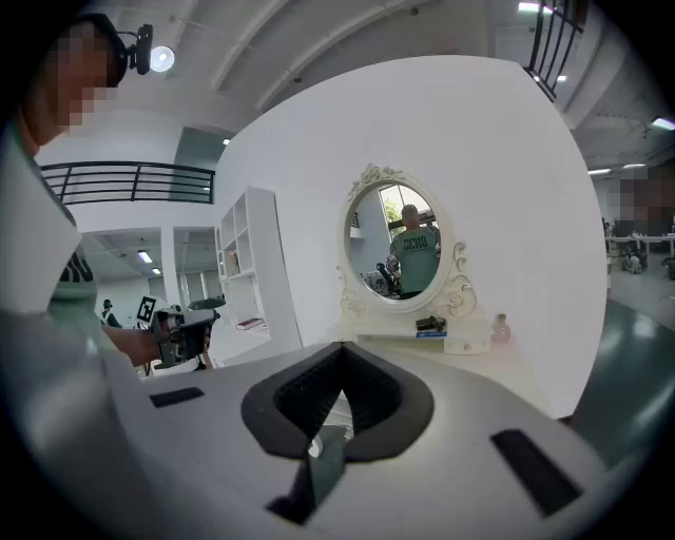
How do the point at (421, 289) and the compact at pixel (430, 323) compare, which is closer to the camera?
the compact at pixel (430, 323)
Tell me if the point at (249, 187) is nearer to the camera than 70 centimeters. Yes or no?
no
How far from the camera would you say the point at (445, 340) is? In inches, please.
19.7 inches
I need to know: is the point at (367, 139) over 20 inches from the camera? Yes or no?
yes
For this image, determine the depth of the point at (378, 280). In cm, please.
79.6 centimeters
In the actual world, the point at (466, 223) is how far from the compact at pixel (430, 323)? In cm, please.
41.9 centimeters
